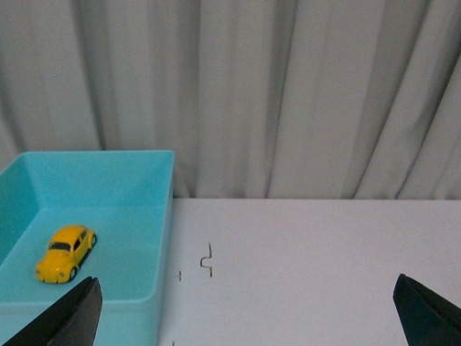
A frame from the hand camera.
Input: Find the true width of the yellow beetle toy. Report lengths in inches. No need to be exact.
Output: 2 inches
